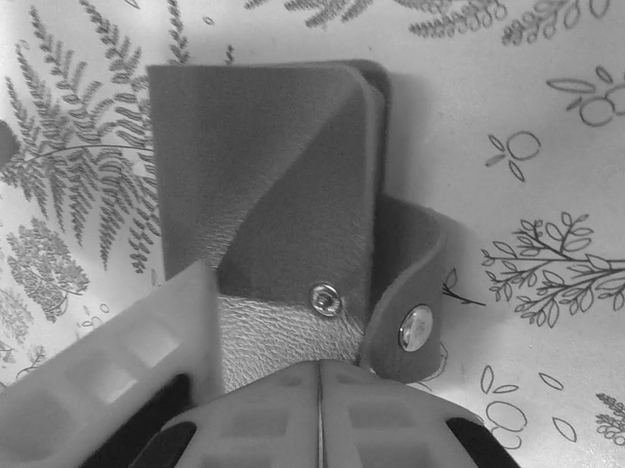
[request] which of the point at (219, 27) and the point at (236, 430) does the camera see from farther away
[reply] That would be the point at (219, 27).
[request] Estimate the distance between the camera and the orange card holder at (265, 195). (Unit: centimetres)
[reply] That's 9.1 cm.
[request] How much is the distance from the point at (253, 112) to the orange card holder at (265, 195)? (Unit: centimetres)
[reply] Approximately 1.9 cm.
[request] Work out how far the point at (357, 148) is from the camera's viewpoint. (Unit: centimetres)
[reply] 7.7 cm.
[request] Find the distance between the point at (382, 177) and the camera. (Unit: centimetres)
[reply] 8.8 cm from the camera.
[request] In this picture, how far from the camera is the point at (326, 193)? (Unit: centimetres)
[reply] 8.3 cm or so.
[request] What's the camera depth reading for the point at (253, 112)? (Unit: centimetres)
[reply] 8.7 cm or so.
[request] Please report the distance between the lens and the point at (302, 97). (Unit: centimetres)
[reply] The depth is 8.0 cm.
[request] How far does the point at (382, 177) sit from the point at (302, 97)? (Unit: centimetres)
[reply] Looks like 2.5 cm.
